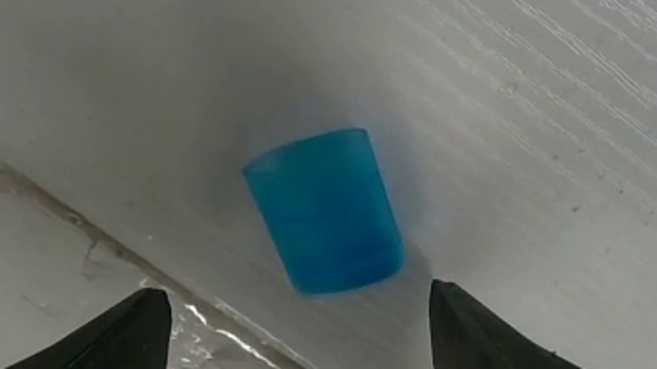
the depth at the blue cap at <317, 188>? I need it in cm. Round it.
That's 14 centimetres.
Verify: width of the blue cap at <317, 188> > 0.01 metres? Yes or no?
yes
